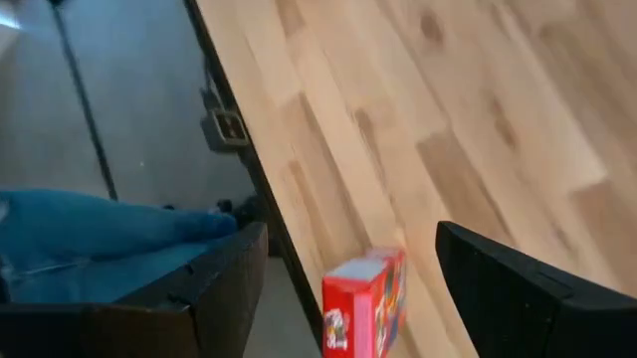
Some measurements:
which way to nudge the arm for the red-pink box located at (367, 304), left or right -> right
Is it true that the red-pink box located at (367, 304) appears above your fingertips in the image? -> nope
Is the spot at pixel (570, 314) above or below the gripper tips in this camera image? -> below
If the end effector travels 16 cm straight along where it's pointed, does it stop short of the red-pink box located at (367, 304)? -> nope
